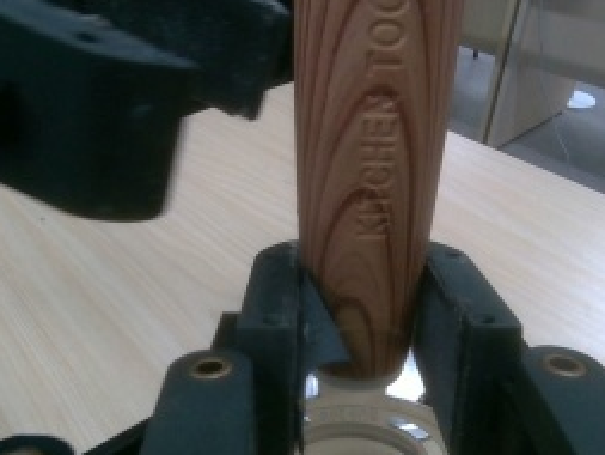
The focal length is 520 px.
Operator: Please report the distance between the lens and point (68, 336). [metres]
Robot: 0.34 metres.
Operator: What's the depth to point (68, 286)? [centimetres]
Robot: 38 centimetres.
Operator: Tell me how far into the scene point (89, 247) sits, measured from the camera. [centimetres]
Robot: 41 centimetres.
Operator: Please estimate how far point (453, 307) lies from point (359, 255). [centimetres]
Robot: 2 centimetres.
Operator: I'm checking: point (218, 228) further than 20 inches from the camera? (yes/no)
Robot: No.
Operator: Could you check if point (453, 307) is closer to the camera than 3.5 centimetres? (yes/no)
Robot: No.
